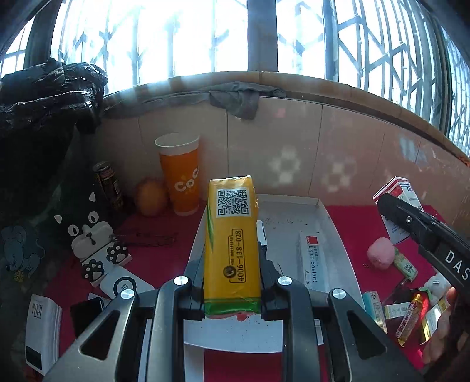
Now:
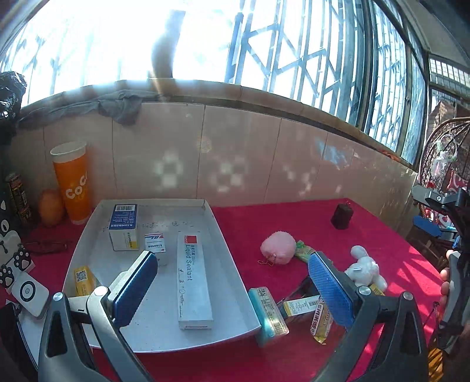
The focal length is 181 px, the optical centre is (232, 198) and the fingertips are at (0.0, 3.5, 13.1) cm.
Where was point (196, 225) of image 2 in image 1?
[309, 224]
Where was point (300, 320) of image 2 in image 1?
[391, 323]
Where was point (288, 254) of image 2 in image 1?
[389, 261]
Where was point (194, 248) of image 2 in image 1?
[316, 249]
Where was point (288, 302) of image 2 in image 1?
[388, 306]
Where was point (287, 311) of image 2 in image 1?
[386, 314]
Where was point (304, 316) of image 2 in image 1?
[396, 320]
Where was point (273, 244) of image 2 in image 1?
[378, 250]
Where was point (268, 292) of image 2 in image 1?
[378, 296]
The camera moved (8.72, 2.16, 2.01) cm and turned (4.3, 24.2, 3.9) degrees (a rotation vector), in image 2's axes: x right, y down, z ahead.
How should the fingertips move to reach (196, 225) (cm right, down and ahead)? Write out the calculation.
In image 1: (309, 224)
Lens distortion: too large to triangulate
Depth by eye: about 38.2 cm
Right of the camera: about -7.9 cm
Down from the camera: about 5.7 cm
From the fingertips = (right, down, depth) - fingertips = (-7.9, 5.7, 38.2) - (0.0, 3.5, 13.1) = (-7.9, 2.2, 25.1) cm
Would the fingertips close on that exact spot? no
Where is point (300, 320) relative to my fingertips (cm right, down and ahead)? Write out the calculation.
In image 1: (391, 323)
Lens distortion: too large to triangulate
Depth by eye: about 20.1 cm
Right of the camera: about 9.6 cm
Down from the camera: about 17.2 cm
From the fingertips = (right, down, depth) - fingertips = (9.6, 17.2, 20.1) - (0.0, 3.5, 13.1) = (9.6, 13.7, 7.0) cm
Would the fingertips close on that exact spot? no
